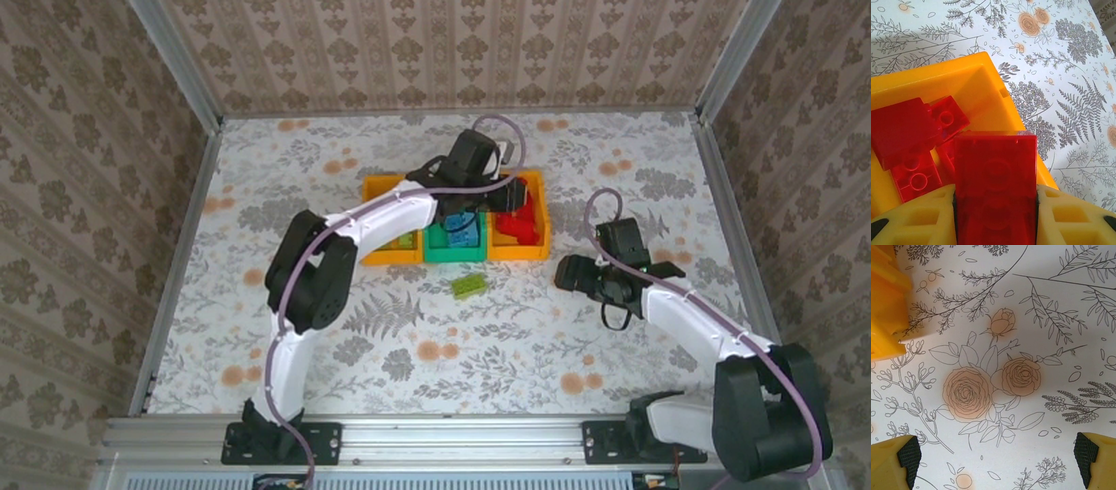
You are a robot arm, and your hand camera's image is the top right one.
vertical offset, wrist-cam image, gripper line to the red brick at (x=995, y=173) up 0.8 in
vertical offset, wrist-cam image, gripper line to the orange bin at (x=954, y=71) up 1.8 in
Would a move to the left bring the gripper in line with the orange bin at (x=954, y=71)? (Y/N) Y
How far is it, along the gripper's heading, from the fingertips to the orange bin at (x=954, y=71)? 2.5 in
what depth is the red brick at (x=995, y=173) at 3.1 in
